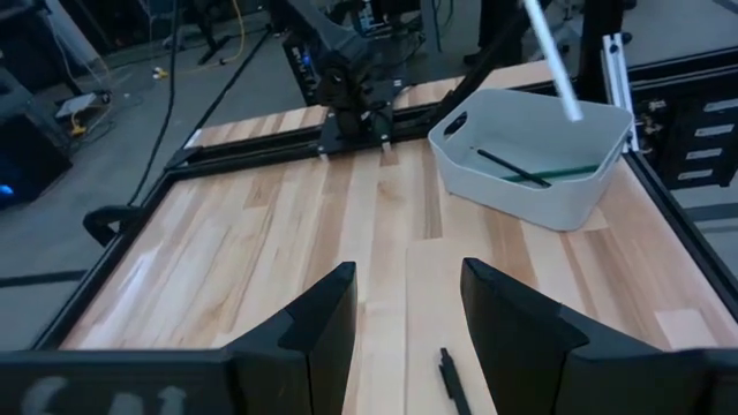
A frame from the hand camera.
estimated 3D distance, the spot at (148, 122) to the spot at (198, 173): 11 feet
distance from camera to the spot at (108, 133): 12 feet
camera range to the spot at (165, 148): 10 feet
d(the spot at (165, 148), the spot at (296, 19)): 10 feet
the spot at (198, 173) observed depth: 2 feet
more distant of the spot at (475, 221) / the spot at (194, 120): the spot at (194, 120)
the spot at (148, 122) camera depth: 11 feet
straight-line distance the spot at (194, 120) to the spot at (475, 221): 11 feet
